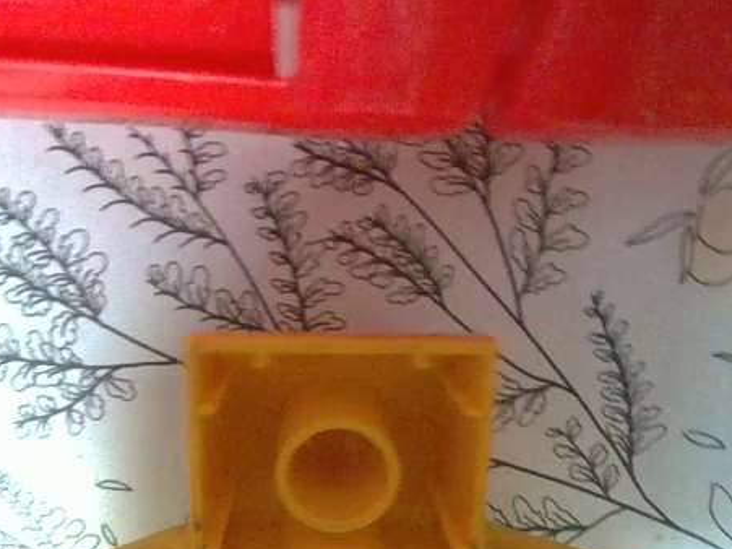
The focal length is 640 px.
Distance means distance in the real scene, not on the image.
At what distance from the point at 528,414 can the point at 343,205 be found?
0.040 metres

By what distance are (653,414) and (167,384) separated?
69mm

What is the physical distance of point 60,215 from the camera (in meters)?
0.081

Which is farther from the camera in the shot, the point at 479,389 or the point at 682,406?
the point at 682,406

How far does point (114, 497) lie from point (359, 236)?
0.052 metres

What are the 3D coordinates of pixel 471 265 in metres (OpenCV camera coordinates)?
(0.014, -0.001, 0.087)

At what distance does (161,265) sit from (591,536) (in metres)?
0.074

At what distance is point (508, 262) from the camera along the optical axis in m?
0.087

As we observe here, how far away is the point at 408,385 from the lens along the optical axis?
0.077 meters

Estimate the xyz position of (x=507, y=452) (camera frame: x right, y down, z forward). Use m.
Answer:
(0.020, 0.026, 0.092)

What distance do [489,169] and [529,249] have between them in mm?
12

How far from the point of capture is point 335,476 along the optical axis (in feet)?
0.243

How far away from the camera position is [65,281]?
0.271ft

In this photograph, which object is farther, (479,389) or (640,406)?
(640,406)

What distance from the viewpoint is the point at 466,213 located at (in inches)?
3.37

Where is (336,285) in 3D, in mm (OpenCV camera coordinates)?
(-4, 1, 86)

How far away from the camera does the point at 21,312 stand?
0.083 m

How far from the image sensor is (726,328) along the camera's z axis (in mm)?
91

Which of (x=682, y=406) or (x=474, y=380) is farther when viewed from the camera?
(x=682, y=406)

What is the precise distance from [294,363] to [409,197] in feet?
0.089

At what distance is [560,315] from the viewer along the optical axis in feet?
0.292
